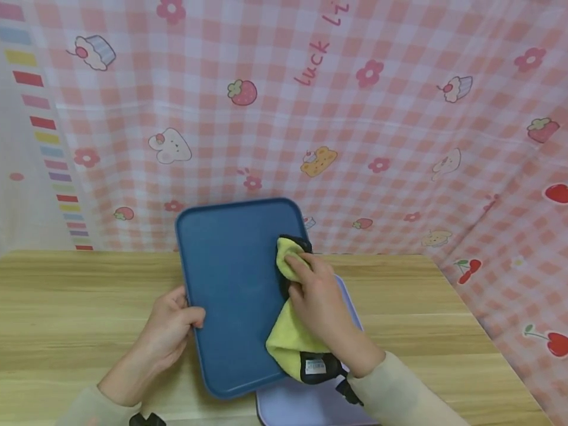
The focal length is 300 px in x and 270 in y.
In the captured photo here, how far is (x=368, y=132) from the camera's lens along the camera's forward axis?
0.515 m

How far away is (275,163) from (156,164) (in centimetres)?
20.4

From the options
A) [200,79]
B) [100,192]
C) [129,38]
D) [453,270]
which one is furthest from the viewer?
[453,270]

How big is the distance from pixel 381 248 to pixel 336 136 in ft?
1.255

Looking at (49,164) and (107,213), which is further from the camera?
(107,213)

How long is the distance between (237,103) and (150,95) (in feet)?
0.416

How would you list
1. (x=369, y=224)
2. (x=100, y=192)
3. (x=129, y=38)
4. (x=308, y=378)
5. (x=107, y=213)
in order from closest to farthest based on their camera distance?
(x=129, y=38) → (x=308, y=378) → (x=100, y=192) → (x=107, y=213) → (x=369, y=224)

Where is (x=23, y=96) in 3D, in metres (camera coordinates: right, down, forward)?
(-0.360, -0.179, 0.371)

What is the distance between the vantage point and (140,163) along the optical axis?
48.1cm

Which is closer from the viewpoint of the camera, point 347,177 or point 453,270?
point 347,177

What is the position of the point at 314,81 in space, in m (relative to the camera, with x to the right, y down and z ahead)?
(0.042, -0.206, 0.424)

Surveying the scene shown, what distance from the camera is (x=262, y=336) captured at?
454 mm

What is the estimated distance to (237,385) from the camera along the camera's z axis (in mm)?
412

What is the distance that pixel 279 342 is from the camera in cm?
43.8

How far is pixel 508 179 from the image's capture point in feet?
1.964

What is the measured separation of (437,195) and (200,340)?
1.843ft

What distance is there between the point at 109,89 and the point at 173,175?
17.5 centimetres

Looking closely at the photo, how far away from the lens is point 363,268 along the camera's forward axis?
0.748 meters

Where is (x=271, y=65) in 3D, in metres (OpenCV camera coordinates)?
(-0.017, -0.225, 0.405)

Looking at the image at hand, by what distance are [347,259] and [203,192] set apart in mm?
421

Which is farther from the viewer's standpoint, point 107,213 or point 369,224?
point 369,224

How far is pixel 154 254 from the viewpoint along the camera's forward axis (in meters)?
0.647

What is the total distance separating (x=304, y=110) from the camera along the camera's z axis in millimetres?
451
